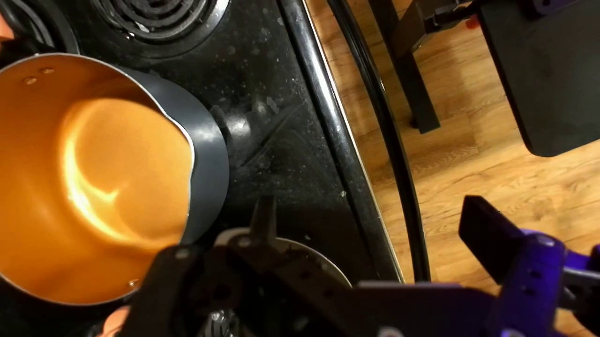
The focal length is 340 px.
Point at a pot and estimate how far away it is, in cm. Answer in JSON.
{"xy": [115, 166], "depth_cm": 43.6}
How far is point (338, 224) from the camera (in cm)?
41.8
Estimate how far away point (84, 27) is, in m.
0.404
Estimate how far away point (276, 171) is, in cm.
41.6
